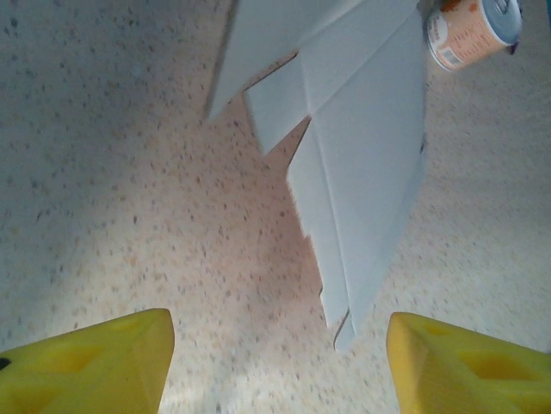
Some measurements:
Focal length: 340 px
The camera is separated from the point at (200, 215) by 0.223 meters.
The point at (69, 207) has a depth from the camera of 0.186 meters.
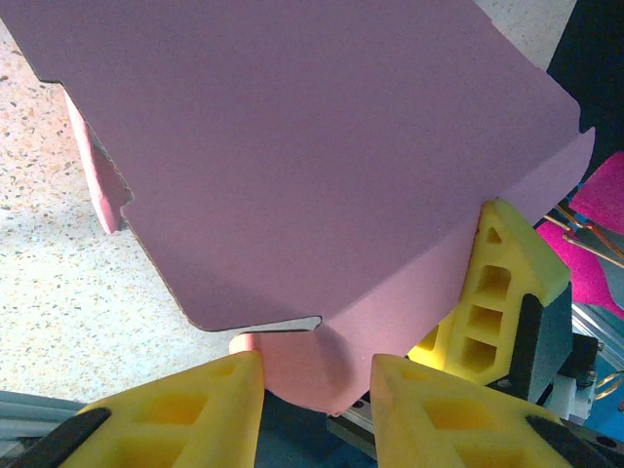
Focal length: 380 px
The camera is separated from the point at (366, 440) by 0.147 meters.
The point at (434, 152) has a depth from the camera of 0.131 meters.
